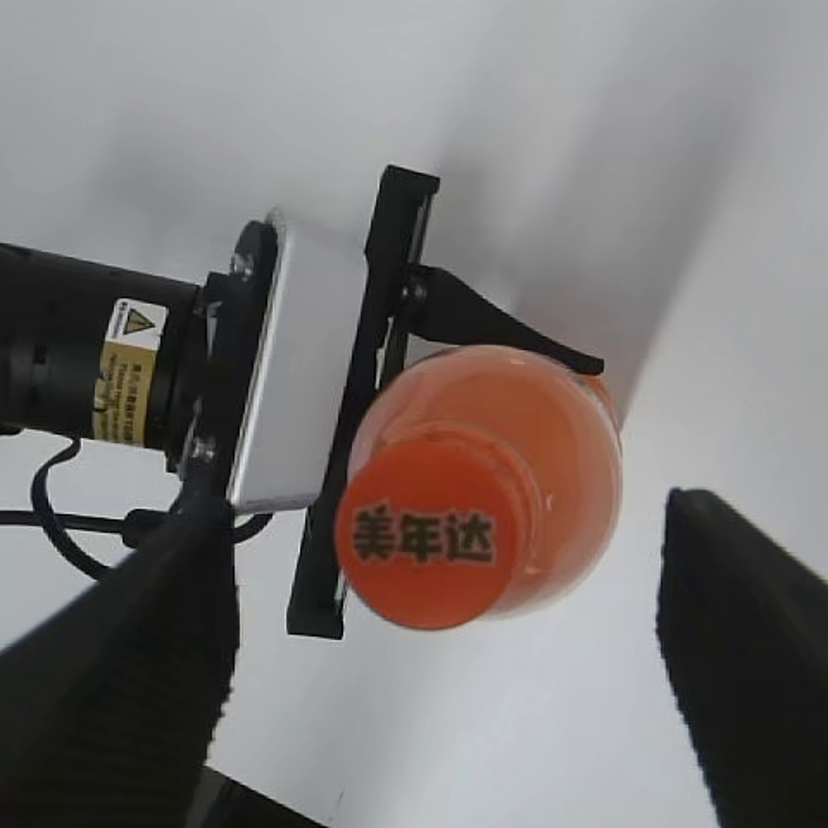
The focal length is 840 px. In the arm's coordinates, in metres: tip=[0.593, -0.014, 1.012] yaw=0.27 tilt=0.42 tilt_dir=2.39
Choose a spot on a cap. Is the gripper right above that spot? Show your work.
Cap: pixel (425, 532)
Going straight down, the gripper lands at: (458, 549)
Error right in the picture ≈ -0.006 m
Error up in the picture ≈ 0.003 m
Picture right, in the arm's axes = (cos(yaw), sin(yaw)) = (cos(0.27), sin(0.27)) = (0.964, 0.267)
Picture up, in the arm's axes = (-sin(yaw), cos(yaw)) = (-0.267, 0.964)
Move = error right × picture right + error up × picture up = -0.006 × (0.964, 0.267) + 0.003 × (-0.267, 0.964) = (-0.007, 0.001) m
New position = tip + move = (0.593, -0.014) + (-0.007, 0.001) = (0.586, -0.013) m
Length of the move = √((-0.007)² + 0.001²) = 0.007 m
Lined up (within 0.02 m)? 0.007 < 0.02, so yes
